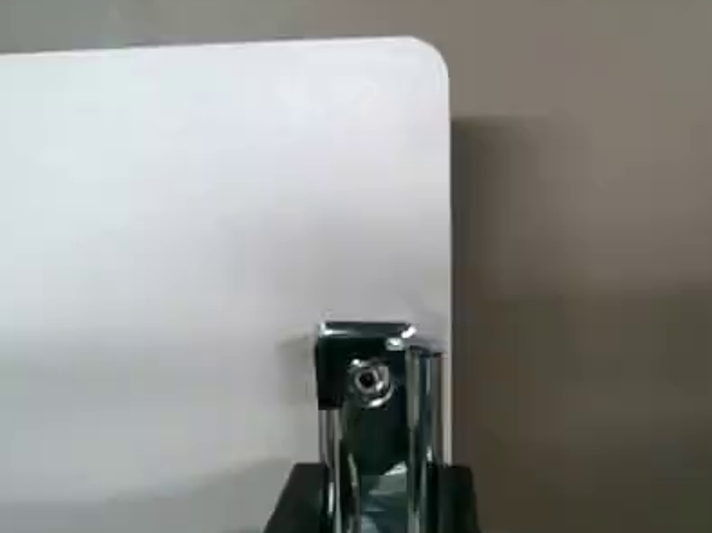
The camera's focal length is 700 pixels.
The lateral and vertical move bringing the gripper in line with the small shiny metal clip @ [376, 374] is 0.1 centimeters to the left and 3.3 centimeters up.
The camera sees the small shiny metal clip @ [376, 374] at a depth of 13.9 centimeters.
